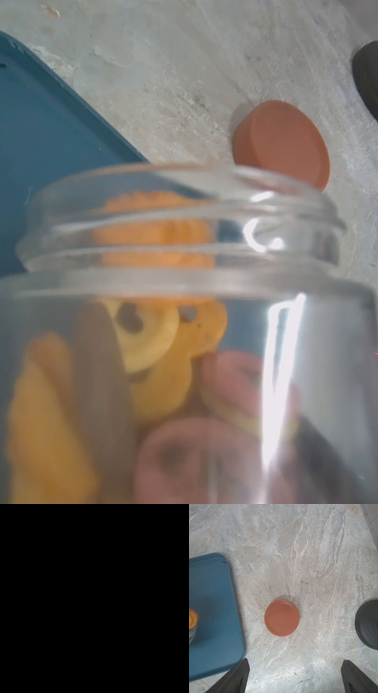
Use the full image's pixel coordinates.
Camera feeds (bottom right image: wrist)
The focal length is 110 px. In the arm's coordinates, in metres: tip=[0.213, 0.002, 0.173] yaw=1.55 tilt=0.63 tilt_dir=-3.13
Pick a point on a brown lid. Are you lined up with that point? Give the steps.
Brown lid: at (281, 618)
Spot straight below the gripper: (296, 638)
Offset right in the image ≈ -0.035 m
Offset up in the image ≈ 0.044 m
Image right, in the arm's axes = (cos(yaw), sin(yaw)) = (cos(1.55), sin(1.55)) = (0.021, 1.000)
Image up, in the arm's axes = (-sin(yaw), cos(yaw)) = (-1.000, 0.021)
Move = offset right × image right + offset up × image up = -0.035 × (0.021, 1.000) + 0.044 × (-1.000, 0.021) = (-0.045, -0.034) m
New position = tip + move = (0.213, 0.002) + (-0.045, -0.034) = (0.168, -0.032) m
Distance to move = √((-0.045)² + (-0.034)²) = 0.056 m
Lined up (within 0.02 m)? 0.056 ≥ 0.02, so no
